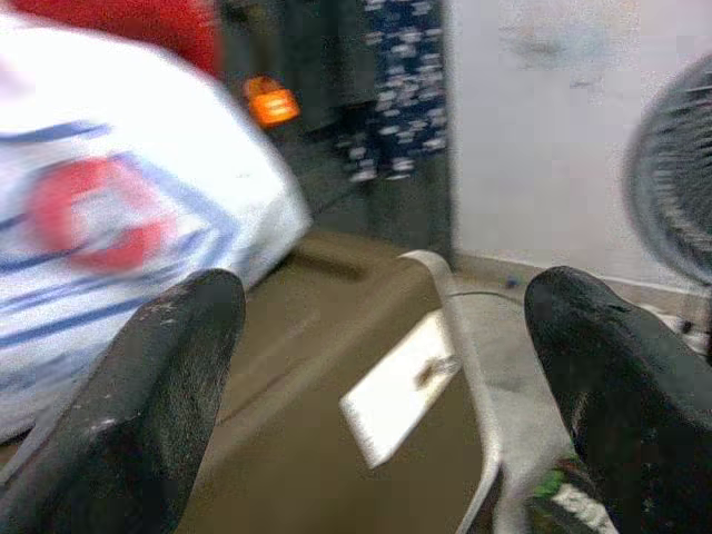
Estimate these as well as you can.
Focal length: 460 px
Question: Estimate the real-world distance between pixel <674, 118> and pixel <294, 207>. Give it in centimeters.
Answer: 39.4 centimeters

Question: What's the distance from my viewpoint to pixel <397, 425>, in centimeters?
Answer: 27.1 centimeters

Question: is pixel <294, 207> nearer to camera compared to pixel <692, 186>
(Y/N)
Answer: Y

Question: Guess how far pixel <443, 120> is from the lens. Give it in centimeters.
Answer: 109.4 centimeters

